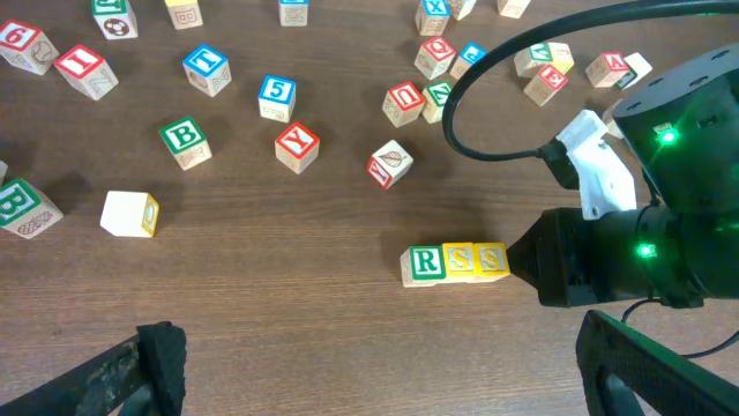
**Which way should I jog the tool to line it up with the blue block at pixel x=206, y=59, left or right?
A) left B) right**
A) left

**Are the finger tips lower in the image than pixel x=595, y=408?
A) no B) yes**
A) no

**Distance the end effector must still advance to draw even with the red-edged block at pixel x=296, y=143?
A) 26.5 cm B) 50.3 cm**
A) 26.5 cm

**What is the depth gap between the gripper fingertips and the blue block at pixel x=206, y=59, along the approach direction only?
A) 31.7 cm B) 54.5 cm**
A) 31.7 cm

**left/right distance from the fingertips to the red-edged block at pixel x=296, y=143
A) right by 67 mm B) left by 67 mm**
B) left by 67 mm

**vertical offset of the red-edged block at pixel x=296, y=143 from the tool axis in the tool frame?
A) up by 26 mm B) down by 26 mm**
B) down by 26 mm

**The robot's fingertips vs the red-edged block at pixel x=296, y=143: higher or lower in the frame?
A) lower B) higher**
A) lower

